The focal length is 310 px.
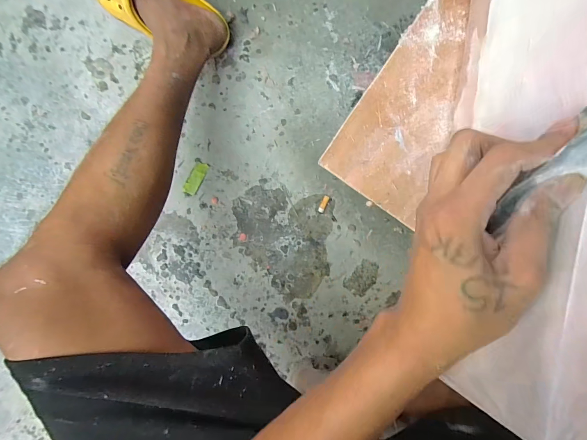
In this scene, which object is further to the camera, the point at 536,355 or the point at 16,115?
the point at 16,115

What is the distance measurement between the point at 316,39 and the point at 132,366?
1.882 feet

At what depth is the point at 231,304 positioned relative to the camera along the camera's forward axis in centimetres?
59.1

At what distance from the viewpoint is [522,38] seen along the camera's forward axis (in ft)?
0.77

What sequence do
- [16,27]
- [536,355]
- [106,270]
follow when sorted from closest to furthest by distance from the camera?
[536,355]
[106,270]
[16,27]

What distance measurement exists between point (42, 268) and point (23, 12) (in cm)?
57.8

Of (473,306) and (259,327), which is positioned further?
(259,327)

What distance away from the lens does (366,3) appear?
0.56 metres

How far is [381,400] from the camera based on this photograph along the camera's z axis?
19.7cm

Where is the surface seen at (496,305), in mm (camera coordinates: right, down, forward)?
(111, 47, 175)

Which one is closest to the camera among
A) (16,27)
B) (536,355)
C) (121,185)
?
(536,355)

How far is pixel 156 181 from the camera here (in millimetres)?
386

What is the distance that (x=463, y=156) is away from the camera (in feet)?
0.64

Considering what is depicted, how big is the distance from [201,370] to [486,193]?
0.30 m

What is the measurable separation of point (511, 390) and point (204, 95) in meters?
0.58

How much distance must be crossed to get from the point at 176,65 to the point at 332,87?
27.1cm

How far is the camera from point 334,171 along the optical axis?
12.60 inches

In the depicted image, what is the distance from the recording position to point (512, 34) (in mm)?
243

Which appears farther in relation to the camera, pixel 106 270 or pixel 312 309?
pixel 312 309

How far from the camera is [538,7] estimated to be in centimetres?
22.7

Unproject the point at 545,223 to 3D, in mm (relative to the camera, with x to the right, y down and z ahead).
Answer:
(143, 2, 182)

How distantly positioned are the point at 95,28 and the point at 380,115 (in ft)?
1.90

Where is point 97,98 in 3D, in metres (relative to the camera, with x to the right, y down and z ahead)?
(-0.372, -0.230, 0.571)
